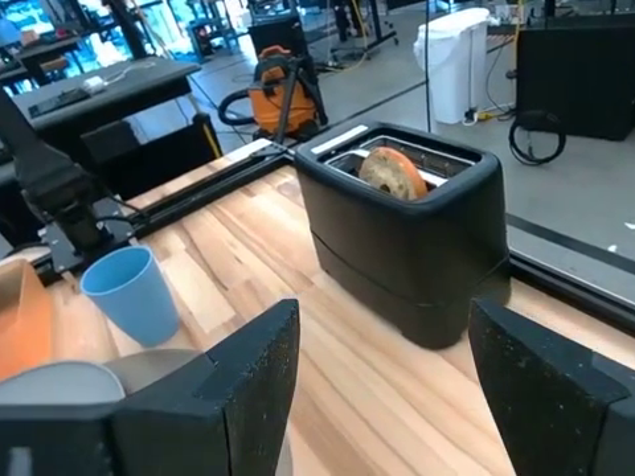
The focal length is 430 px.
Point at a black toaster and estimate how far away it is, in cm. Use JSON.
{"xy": [398, 250], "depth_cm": 36.8}
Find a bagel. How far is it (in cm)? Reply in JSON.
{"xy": [393, 172], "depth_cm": 37.8}
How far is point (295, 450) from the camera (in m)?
0.36
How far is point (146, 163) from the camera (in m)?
1.61
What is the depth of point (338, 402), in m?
0.39
